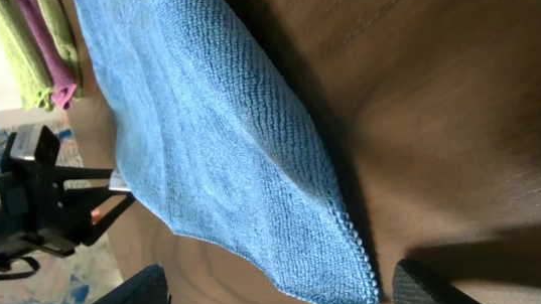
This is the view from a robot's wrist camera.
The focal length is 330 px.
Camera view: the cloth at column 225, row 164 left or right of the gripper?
left
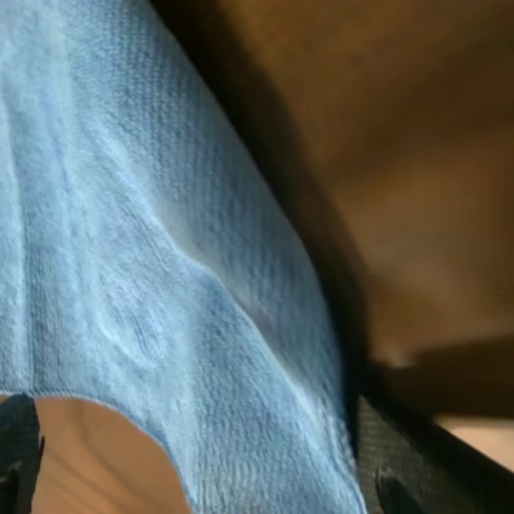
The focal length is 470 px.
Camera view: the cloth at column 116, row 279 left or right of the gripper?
left
